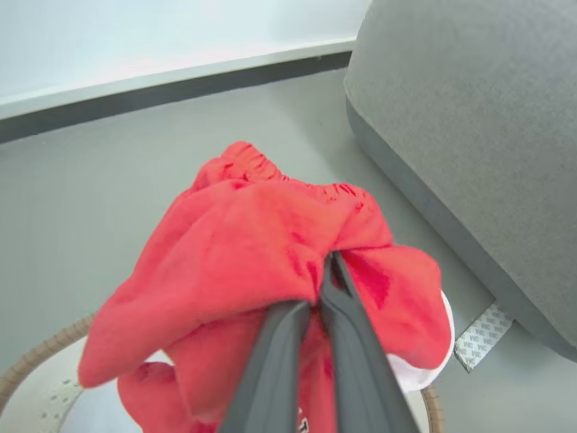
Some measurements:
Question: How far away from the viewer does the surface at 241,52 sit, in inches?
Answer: 22.8

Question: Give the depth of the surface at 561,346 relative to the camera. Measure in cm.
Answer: 32.4

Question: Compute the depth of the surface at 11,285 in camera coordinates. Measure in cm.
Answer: 36.8

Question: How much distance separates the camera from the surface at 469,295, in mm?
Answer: 437

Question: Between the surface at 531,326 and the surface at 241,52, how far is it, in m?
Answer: 0.662

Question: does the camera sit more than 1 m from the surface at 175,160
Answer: No.

